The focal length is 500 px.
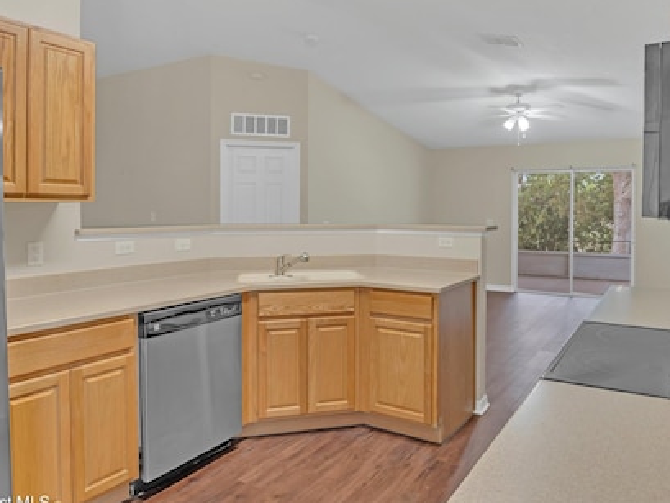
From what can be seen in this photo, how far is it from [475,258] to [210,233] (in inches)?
69.3

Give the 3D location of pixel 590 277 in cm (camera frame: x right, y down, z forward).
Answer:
(479, 49, 899)

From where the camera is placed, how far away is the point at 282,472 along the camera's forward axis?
8.58ft

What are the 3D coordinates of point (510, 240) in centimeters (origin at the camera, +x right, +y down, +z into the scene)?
(294, -19, 815)

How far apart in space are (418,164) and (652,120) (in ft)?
25.5

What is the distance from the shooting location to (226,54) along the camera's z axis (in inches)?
229

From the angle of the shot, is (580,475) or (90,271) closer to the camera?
(580,475)

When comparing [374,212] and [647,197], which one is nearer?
[647,197]

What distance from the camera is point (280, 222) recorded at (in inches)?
244

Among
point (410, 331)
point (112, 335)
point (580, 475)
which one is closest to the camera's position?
point (580, 475)

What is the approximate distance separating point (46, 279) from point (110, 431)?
2.82 ft

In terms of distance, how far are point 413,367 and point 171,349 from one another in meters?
1.29

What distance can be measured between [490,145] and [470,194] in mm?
903

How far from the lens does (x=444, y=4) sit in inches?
139

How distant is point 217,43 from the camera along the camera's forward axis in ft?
18.1

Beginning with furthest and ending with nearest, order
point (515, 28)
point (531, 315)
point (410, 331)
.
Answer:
1. point (531, 315)
2. point (515, 28)
3. point (410, 331)

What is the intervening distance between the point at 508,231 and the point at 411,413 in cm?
598

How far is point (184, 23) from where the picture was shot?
201 inches

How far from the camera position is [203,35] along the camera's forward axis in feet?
17.5

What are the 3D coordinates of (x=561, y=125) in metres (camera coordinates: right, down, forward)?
(3.23, -1.80, 6.83)

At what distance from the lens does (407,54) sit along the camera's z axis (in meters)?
5.01

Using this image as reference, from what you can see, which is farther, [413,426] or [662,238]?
[662,238]

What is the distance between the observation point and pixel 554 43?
3867 mm
